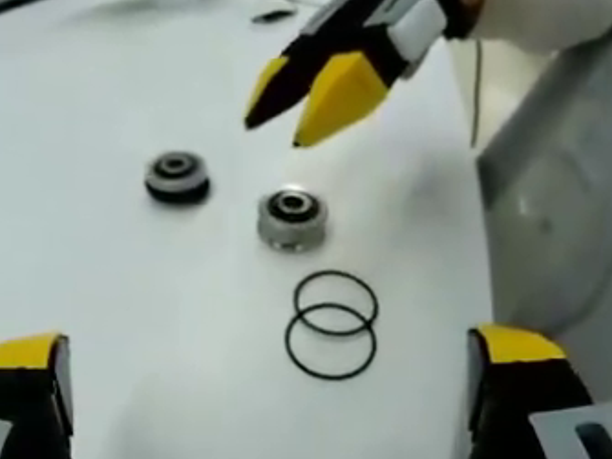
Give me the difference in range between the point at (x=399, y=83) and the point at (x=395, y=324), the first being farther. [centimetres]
24.5
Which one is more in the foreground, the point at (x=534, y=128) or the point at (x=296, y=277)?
point at (x=296, y=277)
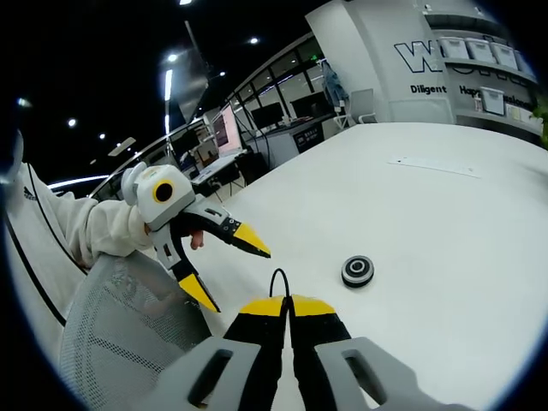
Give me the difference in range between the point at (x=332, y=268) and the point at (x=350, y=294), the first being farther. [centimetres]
4.7
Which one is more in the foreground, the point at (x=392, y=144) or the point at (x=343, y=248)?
point at (x=343, y=248)
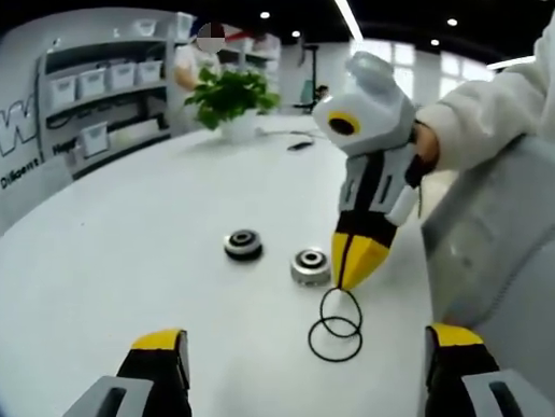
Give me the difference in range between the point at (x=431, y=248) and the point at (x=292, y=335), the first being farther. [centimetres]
11.1
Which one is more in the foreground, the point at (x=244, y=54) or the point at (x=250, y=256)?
point at (x=250, y=256)
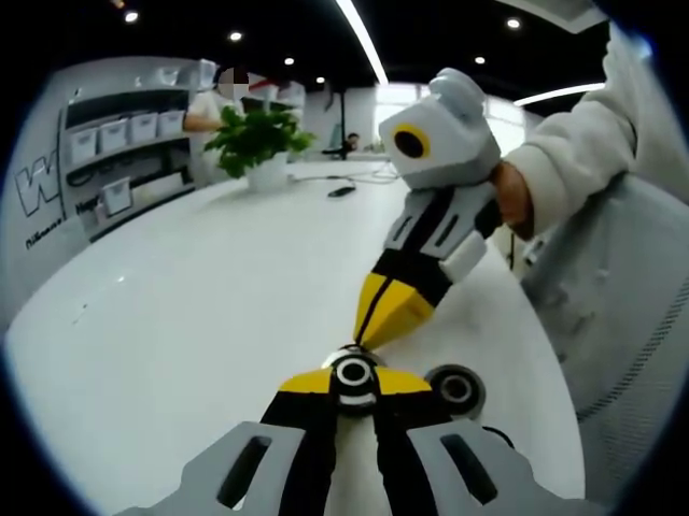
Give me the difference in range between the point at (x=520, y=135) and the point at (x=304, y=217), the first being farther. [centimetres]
315.9
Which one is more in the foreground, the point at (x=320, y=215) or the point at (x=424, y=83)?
point at (x=320, y=215)
